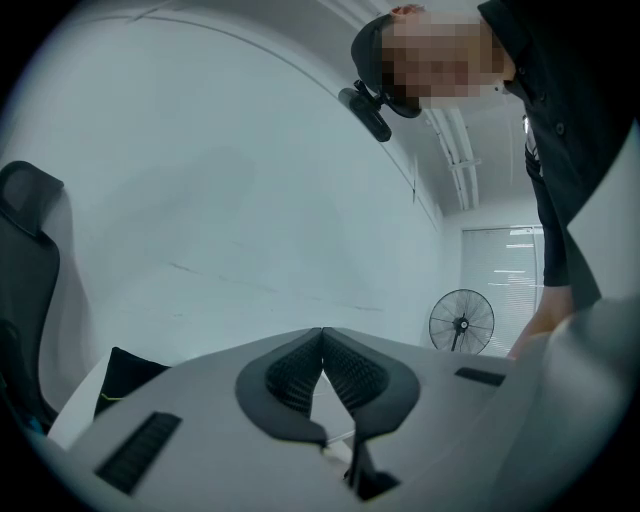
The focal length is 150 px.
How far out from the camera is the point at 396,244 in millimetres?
942

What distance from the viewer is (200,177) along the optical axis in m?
0.342

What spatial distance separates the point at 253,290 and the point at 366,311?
0.585 meters

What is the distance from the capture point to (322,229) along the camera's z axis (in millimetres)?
595

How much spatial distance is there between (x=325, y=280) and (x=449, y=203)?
101.02 inches

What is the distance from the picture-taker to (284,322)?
500 mm

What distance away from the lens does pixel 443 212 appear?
1936mm

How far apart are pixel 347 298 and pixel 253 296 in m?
0.414

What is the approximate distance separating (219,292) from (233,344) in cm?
17.3

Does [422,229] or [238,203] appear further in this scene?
[422,229]

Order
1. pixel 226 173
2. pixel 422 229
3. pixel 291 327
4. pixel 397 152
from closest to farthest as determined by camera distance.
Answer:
pixel 226 173 < pixel 291 327 < pixel 397 152 < pixel 422 229

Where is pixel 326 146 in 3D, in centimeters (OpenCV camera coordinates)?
(2.7, -49.9, 59.9)

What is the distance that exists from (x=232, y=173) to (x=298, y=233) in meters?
0.295

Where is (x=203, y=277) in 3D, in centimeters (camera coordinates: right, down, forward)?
(-32.8, 6.0, 36.0)

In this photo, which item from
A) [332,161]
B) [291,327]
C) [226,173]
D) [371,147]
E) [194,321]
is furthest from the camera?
[371,147]

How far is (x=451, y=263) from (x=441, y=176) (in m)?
1.376

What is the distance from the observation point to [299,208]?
21.04 inches

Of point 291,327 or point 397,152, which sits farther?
point 397,152

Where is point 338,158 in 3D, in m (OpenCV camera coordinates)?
(0.085, -0.464, 0.642)

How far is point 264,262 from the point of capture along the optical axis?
1.524 feet

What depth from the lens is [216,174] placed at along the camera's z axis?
1.208ft

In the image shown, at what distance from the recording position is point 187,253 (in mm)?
335

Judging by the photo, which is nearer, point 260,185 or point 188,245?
point 188,245
